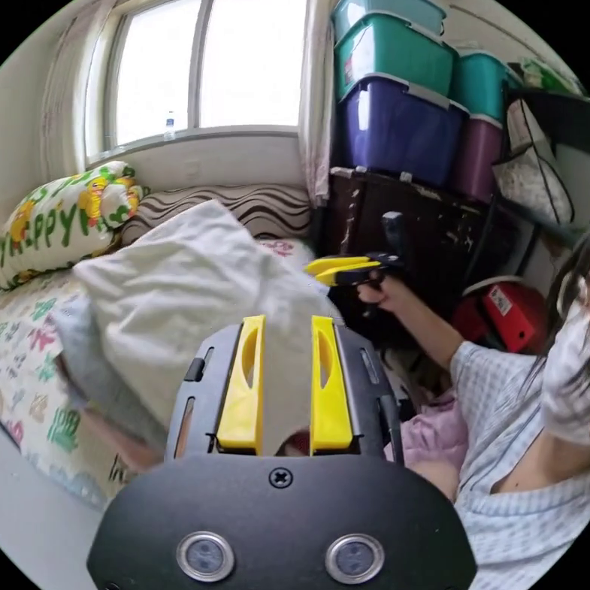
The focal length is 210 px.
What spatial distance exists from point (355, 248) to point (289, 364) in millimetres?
604

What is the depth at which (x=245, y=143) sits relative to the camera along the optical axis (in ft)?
3.50

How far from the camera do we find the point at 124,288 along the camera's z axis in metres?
0.21

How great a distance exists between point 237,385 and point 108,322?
0.722 ft

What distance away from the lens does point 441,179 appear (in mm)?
646

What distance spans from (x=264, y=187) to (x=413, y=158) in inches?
30.66

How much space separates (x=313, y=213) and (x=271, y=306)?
0.95 m

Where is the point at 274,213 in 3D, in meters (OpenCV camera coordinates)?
(-0.105, -0.435, 1.074)

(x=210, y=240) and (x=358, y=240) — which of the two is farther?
(x=358, y=240)

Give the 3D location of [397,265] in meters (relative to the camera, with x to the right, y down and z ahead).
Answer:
(0.181, -0.054, 0.350)

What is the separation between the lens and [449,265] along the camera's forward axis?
747 mm

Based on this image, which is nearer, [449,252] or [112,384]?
[112,384]

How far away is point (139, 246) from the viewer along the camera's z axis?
24.4 cm

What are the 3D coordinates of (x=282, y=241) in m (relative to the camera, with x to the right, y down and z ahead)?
(-0.065, -0.275, 1.069)

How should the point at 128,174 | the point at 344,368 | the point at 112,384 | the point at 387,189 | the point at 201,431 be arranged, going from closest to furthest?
the point at 201,431, the point at 344,368, the point at 112,384, the point at 387,189, the point at 128,174

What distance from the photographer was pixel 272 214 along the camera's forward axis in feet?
3.53

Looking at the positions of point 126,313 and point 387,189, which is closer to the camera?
point 126,313

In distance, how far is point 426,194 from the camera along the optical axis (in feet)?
2.01

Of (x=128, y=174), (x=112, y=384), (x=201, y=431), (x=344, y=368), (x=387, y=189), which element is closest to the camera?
(x=201, y=431)

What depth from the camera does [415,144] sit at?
23.56 inches

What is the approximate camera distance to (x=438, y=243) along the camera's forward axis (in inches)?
28.29

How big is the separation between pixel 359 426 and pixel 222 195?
1.23 meters

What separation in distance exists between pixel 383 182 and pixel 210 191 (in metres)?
0.91
